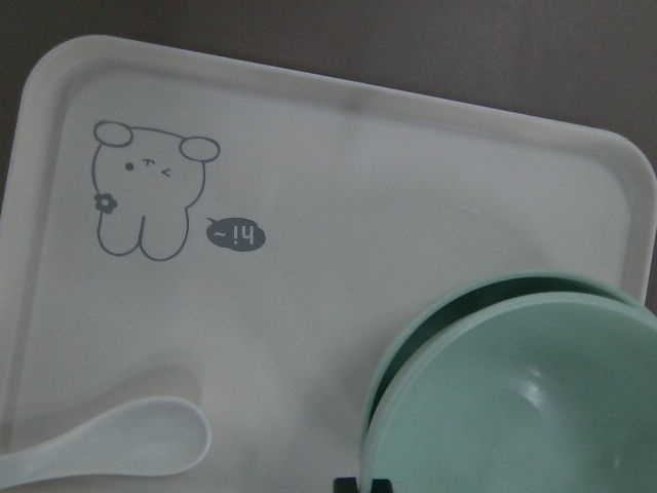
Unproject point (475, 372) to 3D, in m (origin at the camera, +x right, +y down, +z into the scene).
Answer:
(0.059, 0.050, 0.193)

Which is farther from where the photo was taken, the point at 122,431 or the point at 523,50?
the point at 523,50

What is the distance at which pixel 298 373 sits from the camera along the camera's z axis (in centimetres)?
23.4

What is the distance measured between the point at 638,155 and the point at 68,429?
30.7 cm

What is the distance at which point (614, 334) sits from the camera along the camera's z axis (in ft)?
0.591

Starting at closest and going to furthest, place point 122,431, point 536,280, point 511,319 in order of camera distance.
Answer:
point 511,319
point 122,431
point 536,280

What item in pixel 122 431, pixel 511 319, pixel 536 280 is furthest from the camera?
pixel 536 280

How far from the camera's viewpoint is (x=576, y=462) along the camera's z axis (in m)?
0.196

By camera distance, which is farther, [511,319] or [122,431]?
[122,431]

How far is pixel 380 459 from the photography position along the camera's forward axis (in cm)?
18.2

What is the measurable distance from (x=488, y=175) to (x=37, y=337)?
0.762 feet

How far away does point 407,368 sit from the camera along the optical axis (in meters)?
0.173

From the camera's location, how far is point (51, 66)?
0.220 metres

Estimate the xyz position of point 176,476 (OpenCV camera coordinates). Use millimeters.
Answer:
(-73, 109, 229)

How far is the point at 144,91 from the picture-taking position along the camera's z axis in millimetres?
228

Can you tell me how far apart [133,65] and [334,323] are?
0.513ft

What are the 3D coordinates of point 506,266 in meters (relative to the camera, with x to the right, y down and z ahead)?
(0.090, 0.009, 0.241)

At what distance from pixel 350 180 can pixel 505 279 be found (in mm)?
91

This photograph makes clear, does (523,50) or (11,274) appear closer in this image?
(11,274)

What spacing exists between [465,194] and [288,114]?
9.6 cm

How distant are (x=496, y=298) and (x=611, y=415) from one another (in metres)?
0.069

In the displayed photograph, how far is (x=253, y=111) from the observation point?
9.14 inches

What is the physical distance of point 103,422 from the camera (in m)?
0.215
